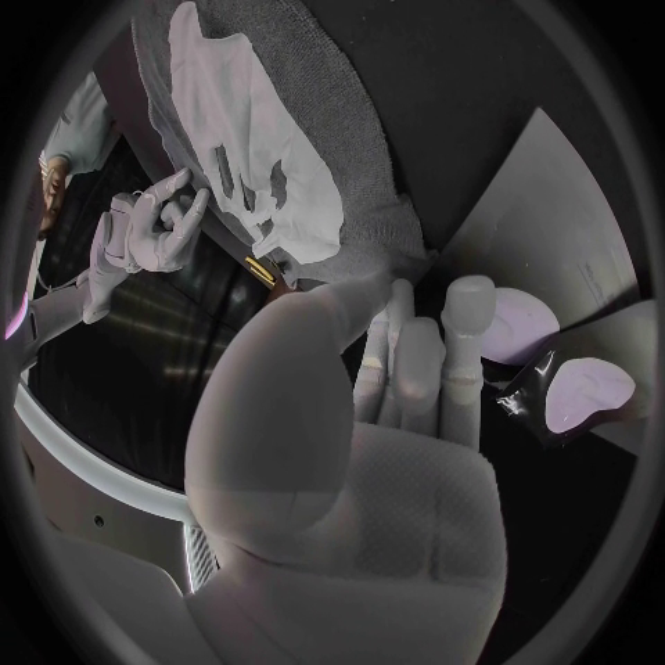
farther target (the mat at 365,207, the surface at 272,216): the surface at 272,216
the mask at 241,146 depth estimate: 9.9cm
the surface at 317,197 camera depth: 11.3cm
